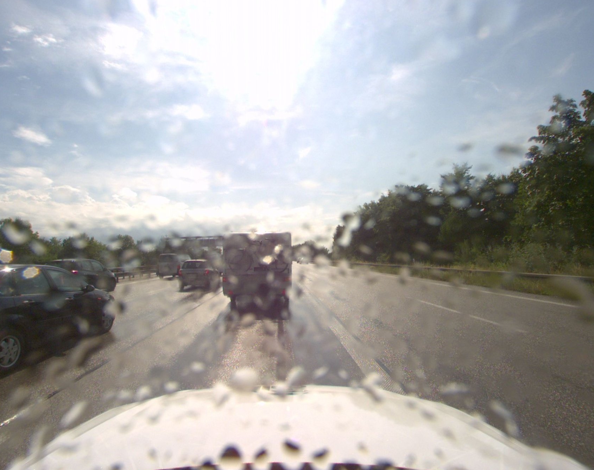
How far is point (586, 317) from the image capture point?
8423mm

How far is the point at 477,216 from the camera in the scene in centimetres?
3095

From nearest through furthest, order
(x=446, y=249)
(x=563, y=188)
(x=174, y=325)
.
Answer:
(x=174, y=325) < (x=563, y=188) < (x=446, y=249)

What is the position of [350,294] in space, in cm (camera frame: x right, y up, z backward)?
(210, -237, -1364)

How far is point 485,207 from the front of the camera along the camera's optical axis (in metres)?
32.3

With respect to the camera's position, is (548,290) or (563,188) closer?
(548,290)

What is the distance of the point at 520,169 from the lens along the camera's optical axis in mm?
16701

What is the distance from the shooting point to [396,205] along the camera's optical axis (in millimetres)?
35464

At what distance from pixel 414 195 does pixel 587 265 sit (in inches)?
807

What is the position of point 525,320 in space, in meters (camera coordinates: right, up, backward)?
(5.19, -1.95, -8.09)

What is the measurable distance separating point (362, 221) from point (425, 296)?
4109cm

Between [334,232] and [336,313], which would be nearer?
[336,313]

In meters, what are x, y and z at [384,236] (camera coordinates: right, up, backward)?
(11.56, -0.33, -46.83)

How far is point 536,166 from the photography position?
16658 millimetres

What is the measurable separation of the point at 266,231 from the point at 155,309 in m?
4.12

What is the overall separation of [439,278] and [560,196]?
287 inches

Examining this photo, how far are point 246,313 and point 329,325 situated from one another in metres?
2.94

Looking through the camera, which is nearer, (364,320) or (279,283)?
(364,320)

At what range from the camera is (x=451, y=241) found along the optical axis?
28780 millimetres

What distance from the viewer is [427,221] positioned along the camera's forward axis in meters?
34.6

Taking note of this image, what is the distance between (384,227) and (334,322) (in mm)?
37098

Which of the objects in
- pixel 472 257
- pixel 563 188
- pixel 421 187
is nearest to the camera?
pixel 563 188

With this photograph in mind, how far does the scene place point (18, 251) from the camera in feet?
146
